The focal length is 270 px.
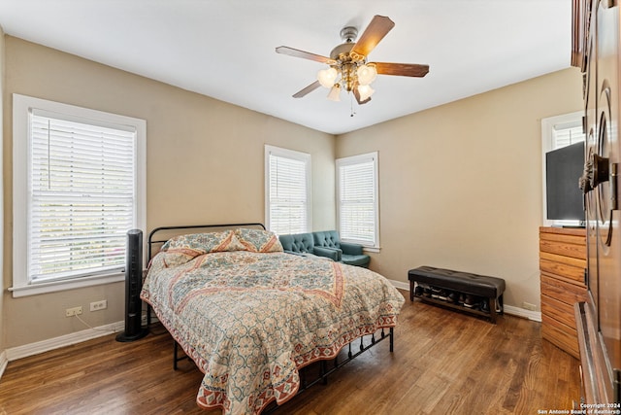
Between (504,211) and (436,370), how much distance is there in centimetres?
231

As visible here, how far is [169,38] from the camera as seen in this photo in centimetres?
250

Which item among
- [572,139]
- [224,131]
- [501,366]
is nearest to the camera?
[501,366]

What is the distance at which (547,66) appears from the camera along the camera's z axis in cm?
297

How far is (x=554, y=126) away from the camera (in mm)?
3082

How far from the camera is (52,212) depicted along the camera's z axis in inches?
104

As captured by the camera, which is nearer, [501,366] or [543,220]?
[501,366]

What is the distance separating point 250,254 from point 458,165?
3180 millimetres

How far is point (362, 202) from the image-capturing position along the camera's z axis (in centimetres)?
518

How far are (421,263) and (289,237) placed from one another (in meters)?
2.19

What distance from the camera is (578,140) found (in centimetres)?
301

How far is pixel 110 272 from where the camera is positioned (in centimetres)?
296

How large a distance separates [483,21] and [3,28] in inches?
165

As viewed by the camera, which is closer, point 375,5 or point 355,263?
point 375,5

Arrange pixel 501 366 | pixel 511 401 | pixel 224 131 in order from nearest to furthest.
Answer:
pixel 511 401, pixel 501 366, pixel 224 131

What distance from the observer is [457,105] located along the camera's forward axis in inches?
154

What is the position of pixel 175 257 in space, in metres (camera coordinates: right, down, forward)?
(-1.45, 0.53, 2.86)

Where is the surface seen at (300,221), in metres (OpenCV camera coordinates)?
(-0.19, 0.26, 5.02)

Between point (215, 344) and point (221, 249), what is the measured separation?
1.79 m

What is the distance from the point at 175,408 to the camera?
6.09 ft

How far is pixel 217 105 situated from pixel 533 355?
15.3ft

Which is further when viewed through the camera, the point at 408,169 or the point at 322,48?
the point at 408,169

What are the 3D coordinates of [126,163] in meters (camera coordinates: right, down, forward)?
(-2.12, -0.50, 3.09)
